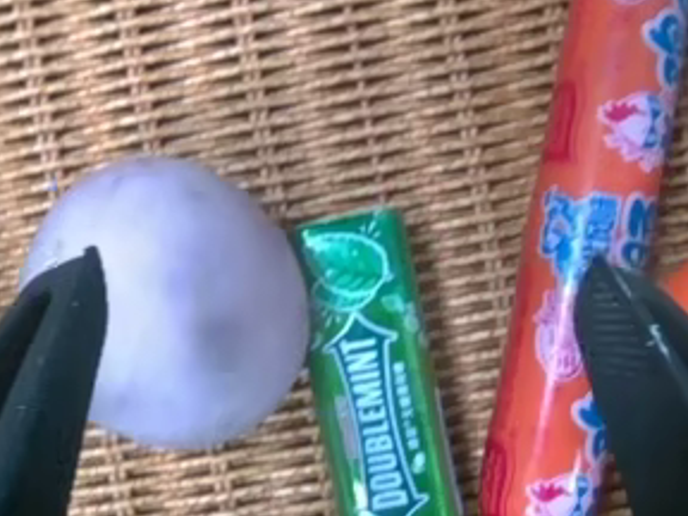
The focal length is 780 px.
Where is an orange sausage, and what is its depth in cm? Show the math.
Pixel: (629, 15)
Endpoints: (533, 202), (650, 225)
Size in the image = sqrt((650 - 533)^2 + (225 - 202)^2) = 119 px
Actual size ≈ 2.7 cm
Distance from the camera = focal length * actual size / size in the image = 780 * 2.7 / 119 = 17.7 cm
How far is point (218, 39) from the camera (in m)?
0.212
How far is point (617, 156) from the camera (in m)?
0.182
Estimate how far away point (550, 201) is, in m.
0.188
